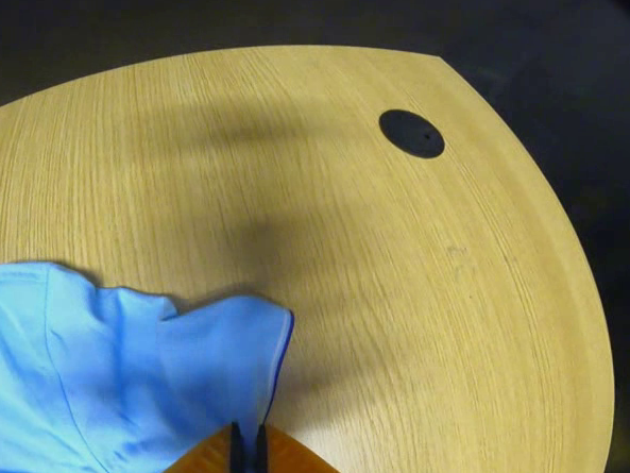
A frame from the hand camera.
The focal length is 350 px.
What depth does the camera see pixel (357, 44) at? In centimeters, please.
31
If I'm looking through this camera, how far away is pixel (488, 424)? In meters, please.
0.16
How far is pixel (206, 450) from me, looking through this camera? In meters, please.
0.10
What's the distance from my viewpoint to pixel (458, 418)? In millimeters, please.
156
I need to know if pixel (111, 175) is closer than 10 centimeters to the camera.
No.
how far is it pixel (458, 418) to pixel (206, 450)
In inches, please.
5
